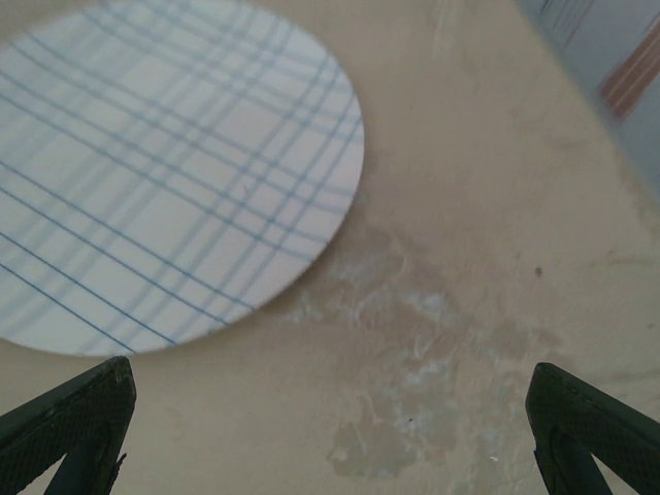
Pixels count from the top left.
Report the depth value at the surface at column 105, row 68. In centimeters, please. Reply in plain English.
The range from the camera to the surface at column 105, row 68 is 26.6 centimetres.
Is it more than 32 centimetres from the camera to the surface at column 116, row 306? Yes or no?
No
Estimate depth: the surface at column 187, row 213. In centimeters, please. Reply in plain English.
Measured from the camera, the surface at column 187, row 213 is 22.2 centimetres away.
Does the surface at column 464, row 358 sit beyond the 40 centimetres mark from the camera? Yes or no?
No
